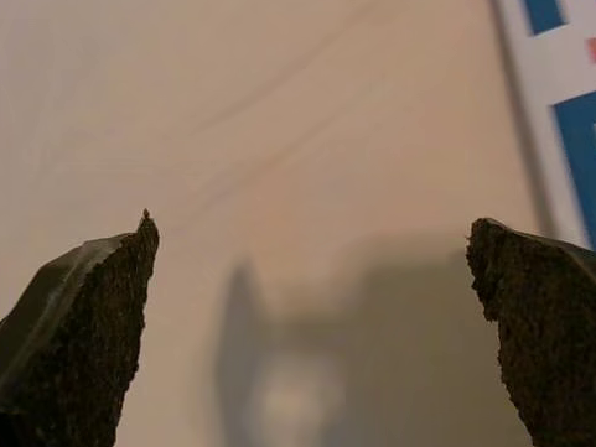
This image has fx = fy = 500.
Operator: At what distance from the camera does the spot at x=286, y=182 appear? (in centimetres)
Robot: 16.6 cm.
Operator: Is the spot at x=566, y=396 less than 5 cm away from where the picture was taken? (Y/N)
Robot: N.
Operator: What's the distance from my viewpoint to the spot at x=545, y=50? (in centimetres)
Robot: 12.0 cm.
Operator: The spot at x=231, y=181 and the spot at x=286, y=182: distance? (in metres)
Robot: 0.022 m.
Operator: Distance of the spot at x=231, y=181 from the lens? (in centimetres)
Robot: 17.6 cm.
